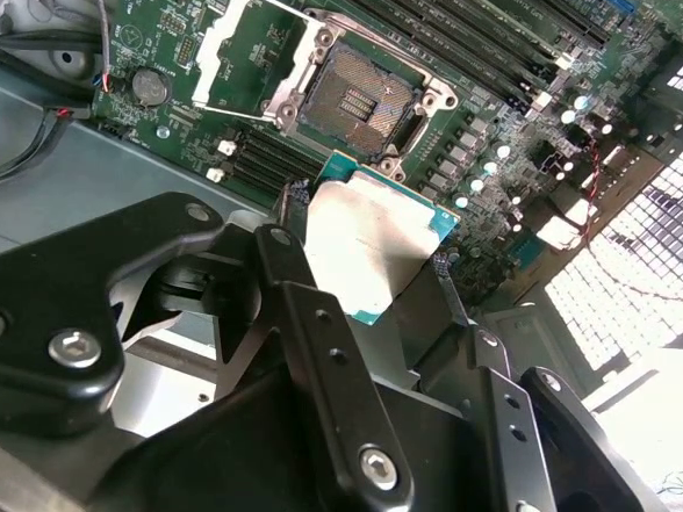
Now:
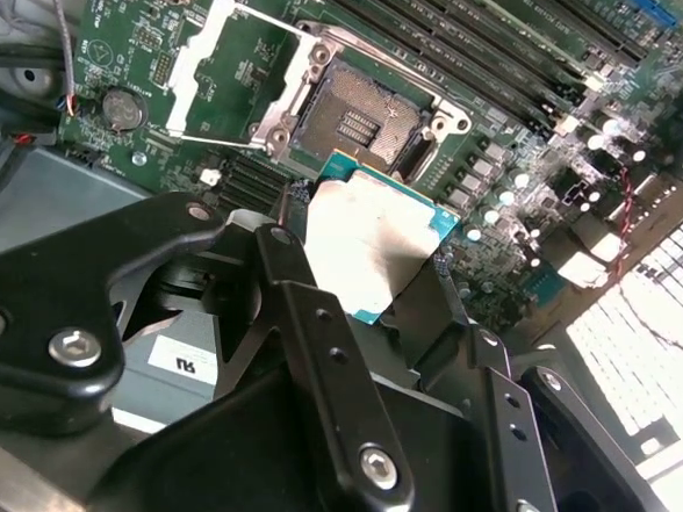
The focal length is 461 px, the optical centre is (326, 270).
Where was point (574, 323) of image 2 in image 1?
[551, 282]
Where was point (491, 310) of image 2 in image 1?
[479, 275]
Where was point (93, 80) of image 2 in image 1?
[124, 61]
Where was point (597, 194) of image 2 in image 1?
[571, 164]
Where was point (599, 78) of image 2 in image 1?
[568, 58]
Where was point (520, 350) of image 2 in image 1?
[505, 307]
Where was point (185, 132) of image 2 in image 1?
[207, 104]
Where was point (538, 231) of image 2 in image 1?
[519, 198]
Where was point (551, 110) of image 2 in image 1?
[528, 88]
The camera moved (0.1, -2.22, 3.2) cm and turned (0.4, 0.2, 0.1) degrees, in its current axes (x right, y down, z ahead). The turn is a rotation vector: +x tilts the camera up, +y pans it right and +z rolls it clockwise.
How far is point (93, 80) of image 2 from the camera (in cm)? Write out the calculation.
Same point in image 1: (124, 61)
Lens distortion: small
Without the rotation = (124, 61) rotated by (-0.4, -0.2, -0.1) degrees = (122, 65)
Shift in x = 122 - 93 = 29 px
Pixels from centre = 122 - 326 = -204 px
Depth = (focal length × move right - pixels from centre × move ahead) / shift = (461 × 0.1 - (-204) × 3.2) / 29 = (46.1 - (-652.8)) / 29 = 698.9 / 29 = 24.1 cm
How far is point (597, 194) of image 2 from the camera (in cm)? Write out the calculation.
Same point in image 1: (571, 164)
Lens distortion: small
Without the rotation = (571, 164) rotated by (-0.4, -0.2, -0.1) degrees = (568, 167)
Shift in x = 568 - 597 = -29 px
Pixels from centre = 568 - 326 = 242 px
Depth = (focal length × move right - pixels from centre × move ahead) / shift = (461 × 0.1 - 242 × 3.2) / (-29) = (46.1 - 774.4) / (-29) = -728.3 / (-29) = 25.1 cm
